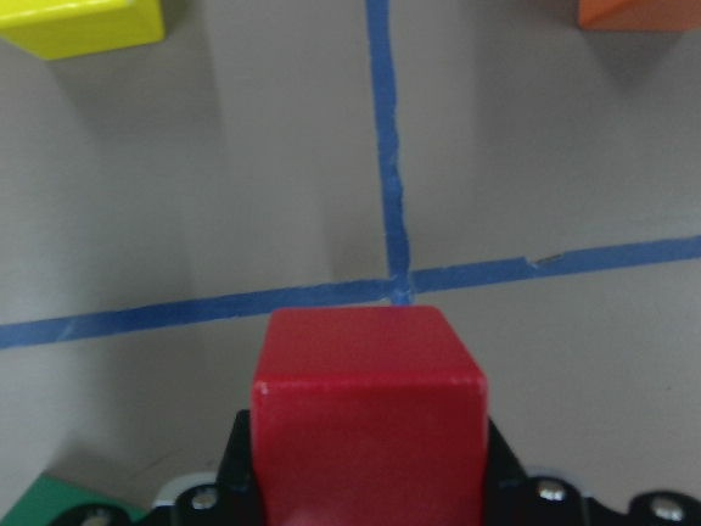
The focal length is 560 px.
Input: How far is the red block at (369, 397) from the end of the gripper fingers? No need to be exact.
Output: Roughly 4 cm.
